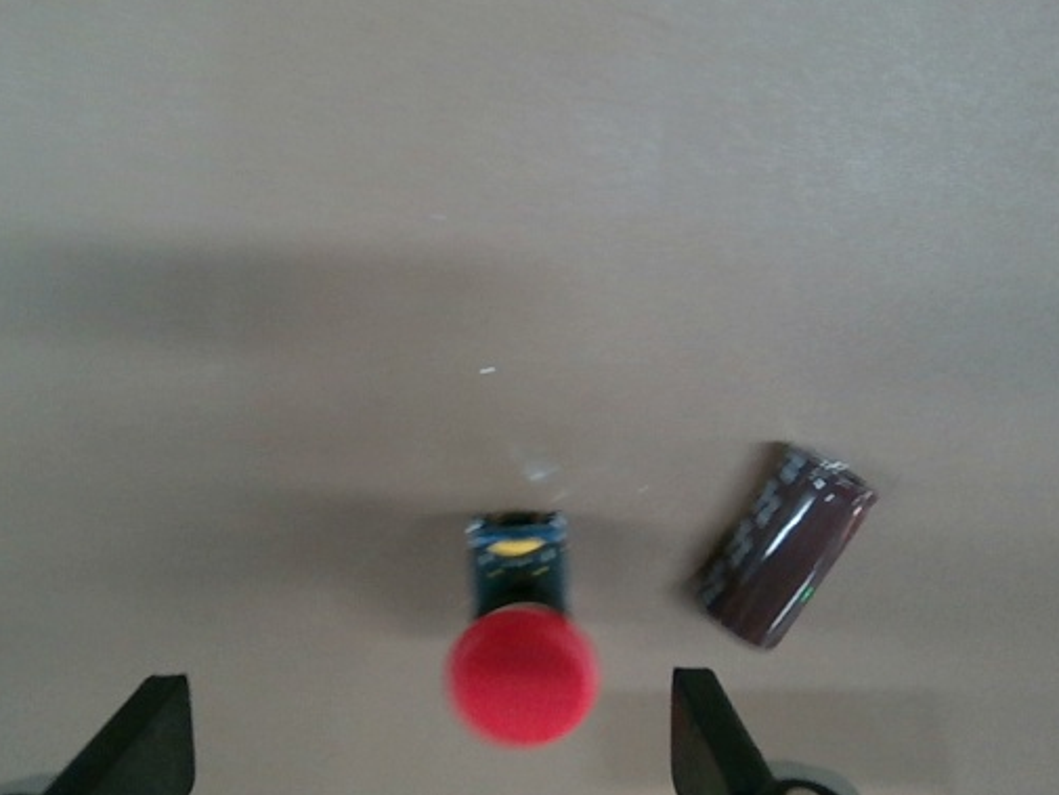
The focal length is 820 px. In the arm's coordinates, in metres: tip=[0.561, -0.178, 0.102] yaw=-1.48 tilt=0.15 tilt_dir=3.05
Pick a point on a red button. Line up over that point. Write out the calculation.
Red button: pixel (523, 661)
Where the gripper would land: (464, 492)
Offset right in the image ≈ 0.017 m
Offset up in the image ≈ -0.018 m
Image right, in the arm's axes = (cos(yaw), sin(yaw)) = (cos(-1.48), sin(-1.48)) = (0.091, -0.996)
Image up, in the arm's axes = (-sin(yaw), cos(yaw)) = (0.996, 0.091)
Move = offset right × image right + offset up × image up = 0.017 × (0.091, -0.996) + (-0.018) × (0.996, 0.091) = (-0.016, -0.019) m
New position = tip + move = (0.561, -0.178) + (-0.016, -0.019) = (0.545, -0.197) m
Distance to move = √((-0.016)² + (-0.019)²) = 0.025 m
Already lined up (within 0.02 m)? 0.025 ≥ 0.02, so no
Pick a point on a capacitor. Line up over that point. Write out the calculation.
Capacitor: pixel (783, 546)
Where the gripper would land: (464, 492)
Offset right in the image ≈ 0.099 m
Offset up in the image ≈ -0.011 m
Image right, in the arm's axes = (cos(yaw), sin(yaw)) = (cos(-1.48), sin(-1.48)) = (0.091, -0.996)
Image up, in the arm's axes = (-sin(yaw), cos(yaw)) = (0.996, 0.091)
Move = offset right × image right + offset up × image up = 0.099 × (0.091, -0.996) + (-0.011) × (0.996, 0.091) = (-0.002, -0.100) m
New position = tip + move = (0.561, -0.178) + (-0.002, -0.100) = (0.559, -0.278) m
Distance to move = √((-0.002)² + (-0.100)²) = 0.100 m
Already lined up (within 0.02 m)? 0.100 ≥ 0.02, so no
